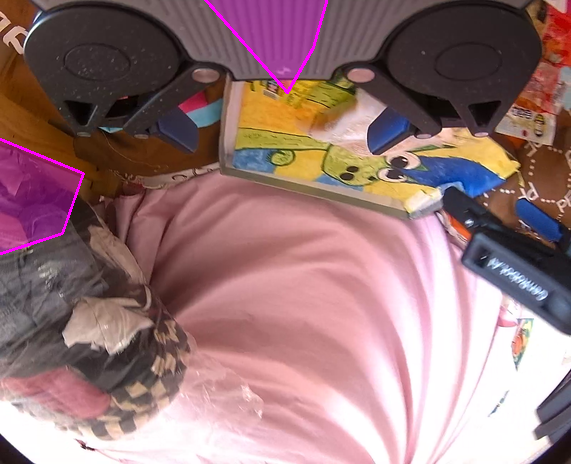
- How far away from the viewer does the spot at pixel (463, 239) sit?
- approx. 16.4 inches
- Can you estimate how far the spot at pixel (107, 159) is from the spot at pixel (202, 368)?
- approx. 13.7 inches
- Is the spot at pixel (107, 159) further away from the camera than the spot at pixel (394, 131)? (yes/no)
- yes
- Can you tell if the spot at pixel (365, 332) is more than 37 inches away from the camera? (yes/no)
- no
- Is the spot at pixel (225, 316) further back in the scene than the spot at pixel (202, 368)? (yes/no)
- yes
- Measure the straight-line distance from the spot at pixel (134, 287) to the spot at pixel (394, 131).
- approx. 14.9 inches
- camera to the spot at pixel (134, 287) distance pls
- approx. 13.2 inches
